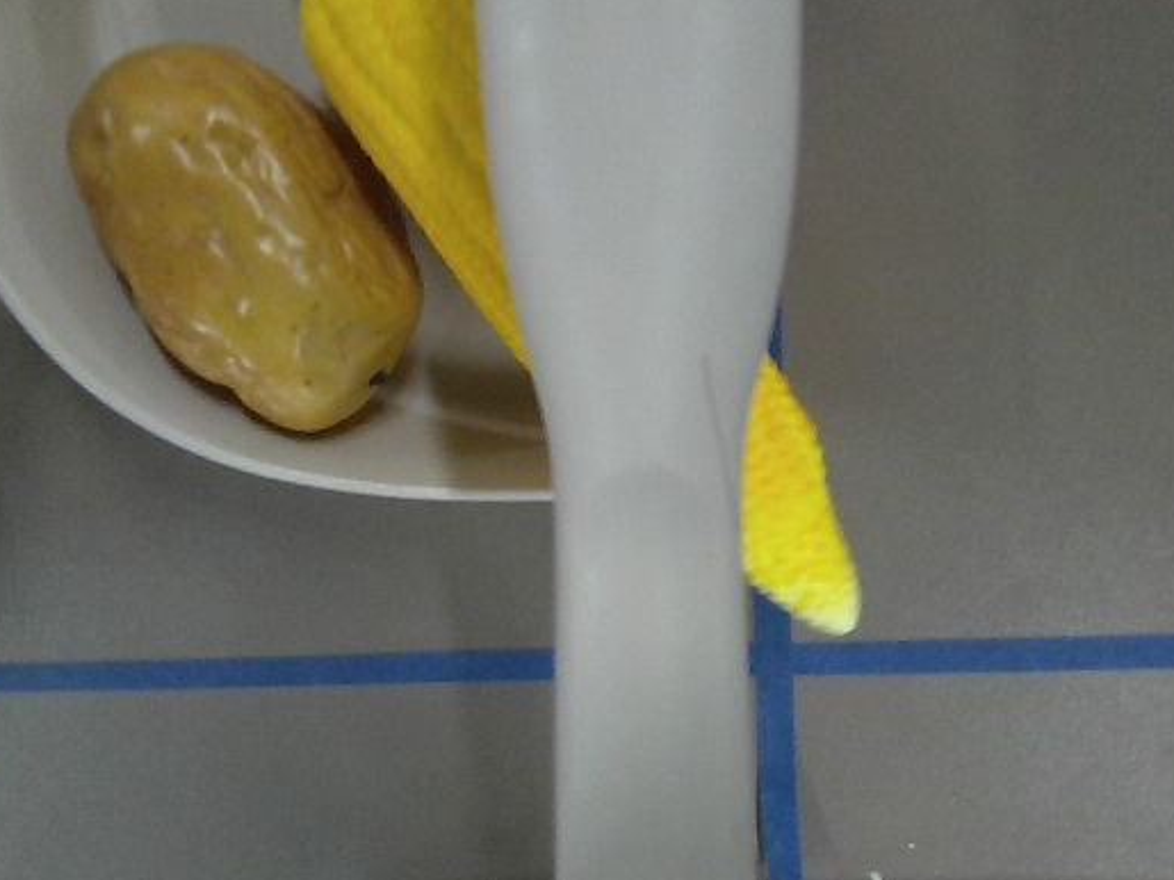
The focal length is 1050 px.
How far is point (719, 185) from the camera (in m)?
0.12
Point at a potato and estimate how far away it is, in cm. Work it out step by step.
Location: (261, 251)
Edges: (101, 76), (379, 381)
Size in pixels = sqrt((379 - 101)^2 + (381 - 76)^2) = 413 px
Actual size ≈ 8.8 cm
Distance = focal length * actual size / size in pixels = 1050 * 8.8 / 413 = 22.4 cm
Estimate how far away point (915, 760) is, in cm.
29.4
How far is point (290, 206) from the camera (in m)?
0.22
